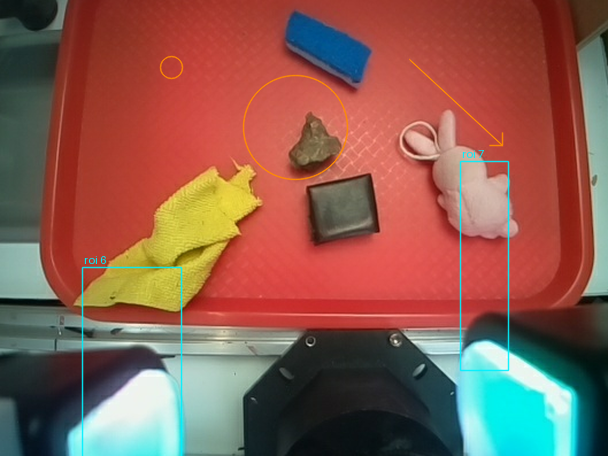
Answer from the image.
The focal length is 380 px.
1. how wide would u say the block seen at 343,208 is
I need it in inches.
1.9
